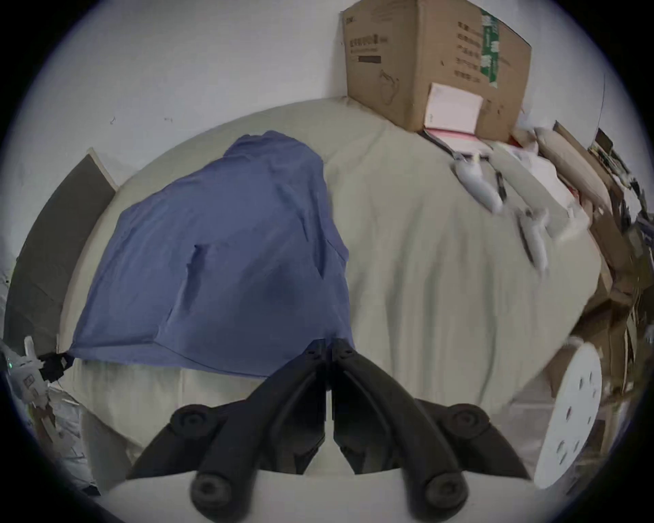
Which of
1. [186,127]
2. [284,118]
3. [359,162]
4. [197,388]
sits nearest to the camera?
[197,388]

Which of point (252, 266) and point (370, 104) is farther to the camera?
point (370, 104)

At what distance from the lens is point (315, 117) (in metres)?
0.522

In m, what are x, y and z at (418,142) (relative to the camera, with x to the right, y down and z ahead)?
(0.228, -0.297, 0.387)

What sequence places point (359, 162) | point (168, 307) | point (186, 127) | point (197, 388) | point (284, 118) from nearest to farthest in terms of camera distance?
point (197, 388) → point (168, 307) → point (359, 162) → point (284, 118) → point (186, 127)

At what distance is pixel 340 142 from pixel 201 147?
53.1 cm

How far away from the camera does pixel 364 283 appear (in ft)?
0.674

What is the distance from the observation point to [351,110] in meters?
0.558

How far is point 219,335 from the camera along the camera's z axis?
7.07 inches

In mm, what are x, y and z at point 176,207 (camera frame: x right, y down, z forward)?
(-269, -97, 269)

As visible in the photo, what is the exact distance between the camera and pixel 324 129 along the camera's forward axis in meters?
0.450

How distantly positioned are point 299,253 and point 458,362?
0.692ft

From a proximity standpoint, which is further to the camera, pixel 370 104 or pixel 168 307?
pixel 370 104

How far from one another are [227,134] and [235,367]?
756 millimetres

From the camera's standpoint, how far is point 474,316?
0.557 ft

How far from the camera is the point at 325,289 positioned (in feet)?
0.645

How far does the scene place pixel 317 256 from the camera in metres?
0.219

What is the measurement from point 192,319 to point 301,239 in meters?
0.167

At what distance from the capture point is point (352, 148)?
36.8cm

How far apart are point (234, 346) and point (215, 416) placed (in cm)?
14.5

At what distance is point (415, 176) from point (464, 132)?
39.5 centimetres

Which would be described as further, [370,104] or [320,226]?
[370,104]

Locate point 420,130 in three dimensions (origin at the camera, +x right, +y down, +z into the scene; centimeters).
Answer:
(26.7, -37.4, 42.8)
